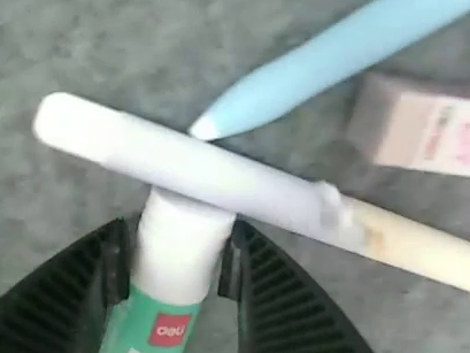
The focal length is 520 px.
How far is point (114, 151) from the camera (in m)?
0.114
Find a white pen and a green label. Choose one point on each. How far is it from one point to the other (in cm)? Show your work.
White pen: at (143, 150), depth ~ 11.4 cm
Green label: at (147, 331), depth ~ 12.4 cm
Offset across the image ~ 4.3 cm
Depth offset = 12.4 - 11.4 = 1.0 cm
Straight-line distance = sqrt(offset across the image**2 + depth offset**2) = sqrt(4.3**2 + 1.0**2) = 4.4 cm
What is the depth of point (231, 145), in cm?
12.1
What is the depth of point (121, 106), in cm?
11.5
